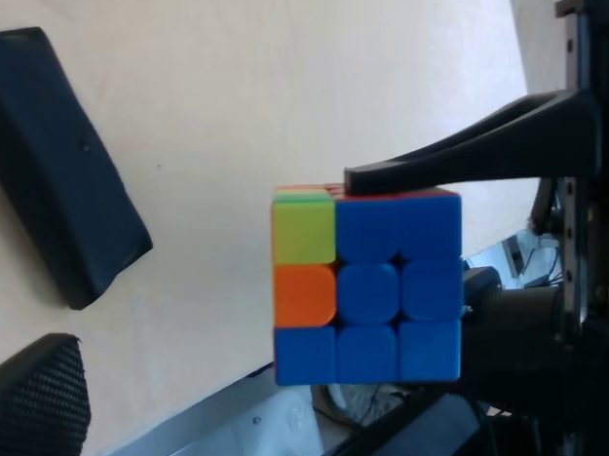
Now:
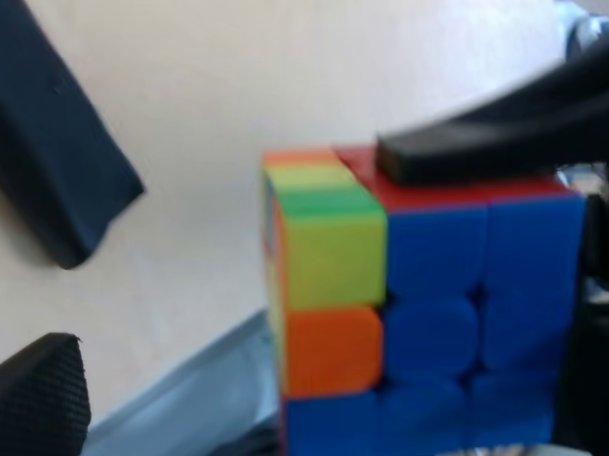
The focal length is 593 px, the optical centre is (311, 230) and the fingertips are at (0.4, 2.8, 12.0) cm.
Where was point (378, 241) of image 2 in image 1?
[329, 219]
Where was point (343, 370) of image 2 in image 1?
[309, 313]
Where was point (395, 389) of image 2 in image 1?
[347, 328]
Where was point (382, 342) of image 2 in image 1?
[335, 291]
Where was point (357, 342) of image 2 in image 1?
[320, 290]
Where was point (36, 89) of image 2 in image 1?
[69, 146]
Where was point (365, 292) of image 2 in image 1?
[323, 255]
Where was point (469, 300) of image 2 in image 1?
[392, 264]
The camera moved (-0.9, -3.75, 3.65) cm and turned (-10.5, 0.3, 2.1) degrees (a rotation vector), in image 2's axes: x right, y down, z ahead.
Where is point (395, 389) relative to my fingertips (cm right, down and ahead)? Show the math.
In image 1: (347, 328)
Lens distortion: small
With the camera's turn undone = (347, 328) rotated by (10.5, -0.3, -2.1) degrees = (345, 217)
Parallax in y = 217 - 389 = -172 px
Pixels from centre = 217 - 230 = -13 px
Depth = (focal length * move down - pixels from centre * move ahead) / parallax = (593 * (-3.75) - (-13) * 3.65) / (-172) = (-2223.75 - (-47.45)) / (-172) = -2176.3 / (-172) = 12.7 cm
Right of the camera = (x - centre x) * depth / focal length = (395 - 311) * 12.7 / 593 = 1.8 cm
Down from the camera = (y - centre y) * depth / focal length = (389 - 230) * 12.7 / 593 = 3.4 cm
Offset = (right, down, depth) - fingertips = (1.8, 3.4, 12.7) - (0.4, 2.8, 12.0) = (1.4, 0.6, 0.7) cm
Between the fingers? yes
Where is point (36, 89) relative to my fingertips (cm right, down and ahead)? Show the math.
In image 1: (69, 146)
Lens distortion: small
With the camera's turn undone = (69, 146) rotated by (10.5, -0.3, -2.1) degrees = (50, 40)
Parallax in y = 40 - 89 = -49 px
Pixels from centre = 40 - 230 = -190 px
Depth = (focal length * move down - pixels from centre * move ahead) / parallax = (593 * (-3.75) - (-190) * 3.65) / (-49) = (-2223.75 - (-693.5)) / (-49) = -1530.25 / (-49) = 31.2 cm
Right of the camera ~ -14.3 cm
Down from the camera ~ -7.3 cm
Offset = (right, down, depth) - fingertips = (-14.3, -7.3, 31.2) - (0.4, 2.8, 12.0) = (-14.7, -10.1, 19.2) cm
Between the fingers? no
